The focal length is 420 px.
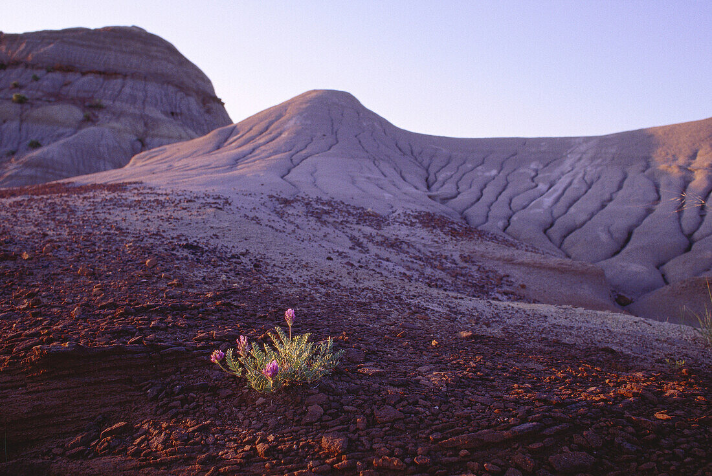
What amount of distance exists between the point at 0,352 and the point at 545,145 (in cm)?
2762

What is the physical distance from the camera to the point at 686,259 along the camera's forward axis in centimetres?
1395

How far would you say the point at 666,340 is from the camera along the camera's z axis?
5391 mm

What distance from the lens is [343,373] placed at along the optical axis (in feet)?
10.0

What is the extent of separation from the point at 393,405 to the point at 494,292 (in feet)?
23.4

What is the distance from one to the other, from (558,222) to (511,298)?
9.80m

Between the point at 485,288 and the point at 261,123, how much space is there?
1994 cm

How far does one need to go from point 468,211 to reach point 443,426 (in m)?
16.2

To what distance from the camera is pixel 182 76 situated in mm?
46938

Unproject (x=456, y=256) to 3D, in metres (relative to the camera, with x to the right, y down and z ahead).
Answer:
(2.65, 0.49, 11.03)

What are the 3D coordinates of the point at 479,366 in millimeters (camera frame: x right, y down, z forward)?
(1027, 1064, 3449)

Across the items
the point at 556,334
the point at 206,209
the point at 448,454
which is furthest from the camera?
the point at 206,209

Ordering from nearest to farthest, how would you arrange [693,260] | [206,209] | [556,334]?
1. [556,334]
2. [206,209]
3. [693,260]

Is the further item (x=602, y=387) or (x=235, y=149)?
(x=235, y=149)

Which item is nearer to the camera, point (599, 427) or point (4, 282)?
point (599, 427)

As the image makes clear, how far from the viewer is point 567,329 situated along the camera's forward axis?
5535 mm

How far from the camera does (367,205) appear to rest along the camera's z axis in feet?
46.5

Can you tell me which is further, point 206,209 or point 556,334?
point 206,209

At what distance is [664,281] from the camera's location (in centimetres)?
1340

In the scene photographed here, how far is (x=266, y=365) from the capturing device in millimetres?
2676

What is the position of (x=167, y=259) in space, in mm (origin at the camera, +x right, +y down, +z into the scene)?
(-2494, 288, 5523)

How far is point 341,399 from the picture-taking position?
8.95ft

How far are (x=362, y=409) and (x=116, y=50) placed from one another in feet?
174
